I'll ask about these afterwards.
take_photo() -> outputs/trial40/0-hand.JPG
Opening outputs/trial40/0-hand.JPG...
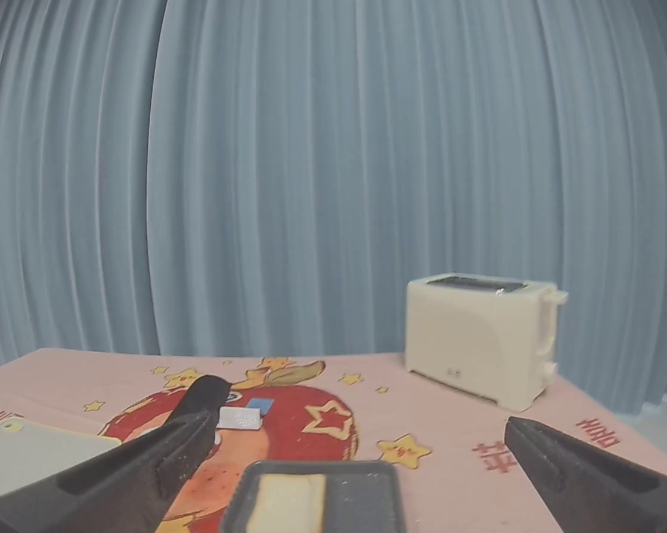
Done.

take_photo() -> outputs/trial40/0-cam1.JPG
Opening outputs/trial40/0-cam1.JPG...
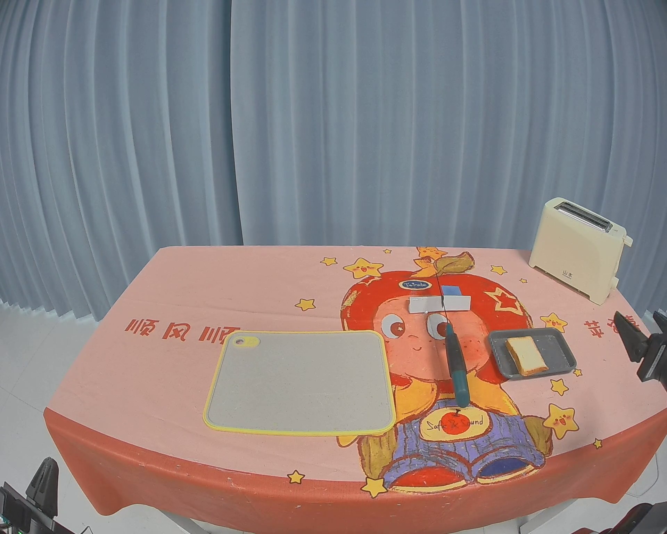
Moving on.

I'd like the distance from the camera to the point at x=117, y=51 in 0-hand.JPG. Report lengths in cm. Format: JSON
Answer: {"value_cm": 103.5}
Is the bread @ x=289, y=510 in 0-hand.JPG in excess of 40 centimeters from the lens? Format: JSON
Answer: {"value": false}
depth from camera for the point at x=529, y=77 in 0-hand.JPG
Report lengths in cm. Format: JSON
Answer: {"value_cm": 95.0}
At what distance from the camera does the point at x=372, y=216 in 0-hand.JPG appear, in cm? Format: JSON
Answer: {"value_cm": 104.6}
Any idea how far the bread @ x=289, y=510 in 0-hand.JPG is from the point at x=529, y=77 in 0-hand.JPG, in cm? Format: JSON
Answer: {"value_cm": 143.2}
